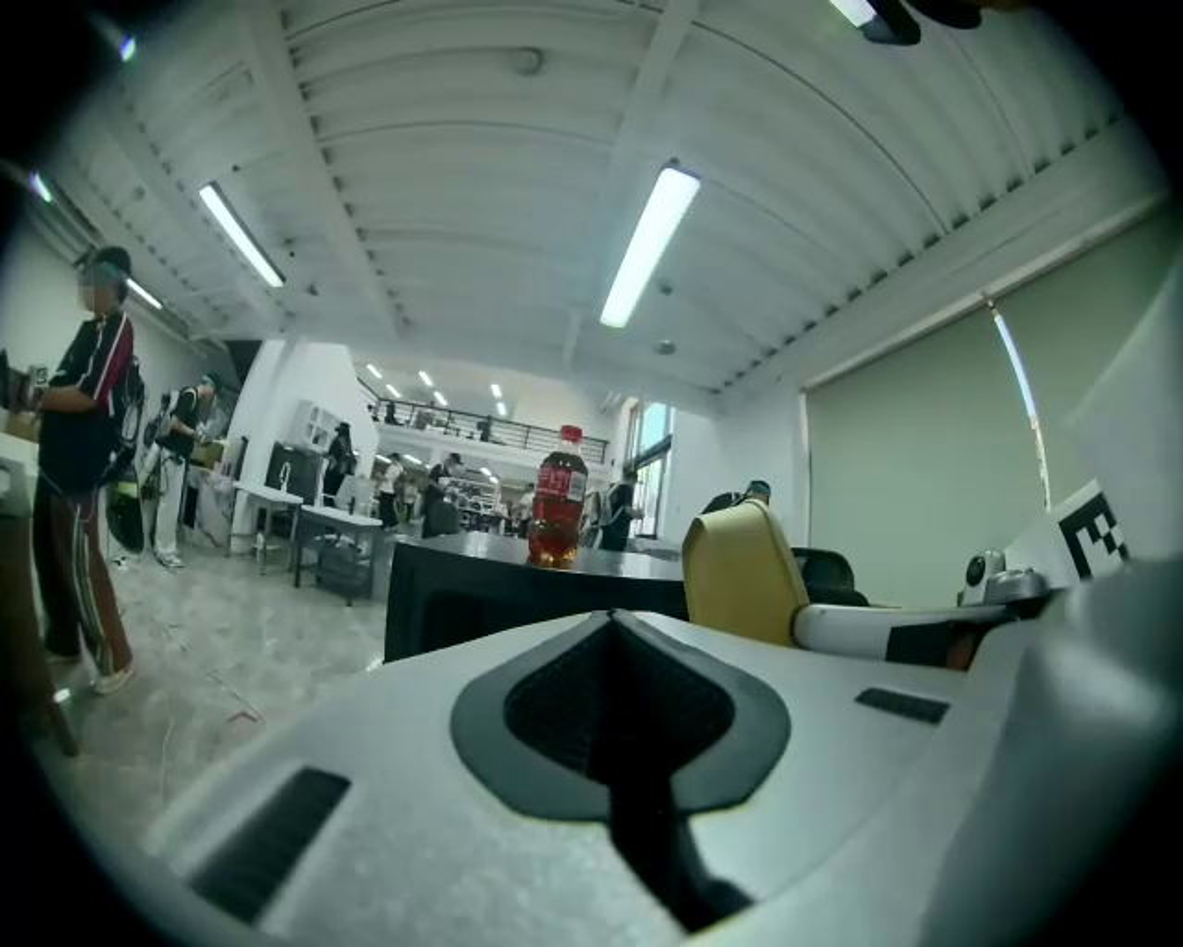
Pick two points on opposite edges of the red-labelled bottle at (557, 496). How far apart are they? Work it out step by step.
Physical size ≈ 5.4 cm
Edges: (535, 493), (584, 501)
Size in pixels = √((584 − 535)² + (501 − 493)²) = 50 px
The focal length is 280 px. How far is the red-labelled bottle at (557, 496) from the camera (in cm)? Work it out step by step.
Distance = focal length × physical size ÷ size in pixels = 280 × 5.4 ÷ 50 = 30.2 cm
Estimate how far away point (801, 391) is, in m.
2.100
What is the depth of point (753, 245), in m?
1.340
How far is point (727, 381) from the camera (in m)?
2.973
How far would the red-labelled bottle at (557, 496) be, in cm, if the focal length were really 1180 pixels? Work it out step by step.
Distance = focal length × physical size ÷ size in pixels = 1180 × 5.4 ÷ 50 = 127.4 cm
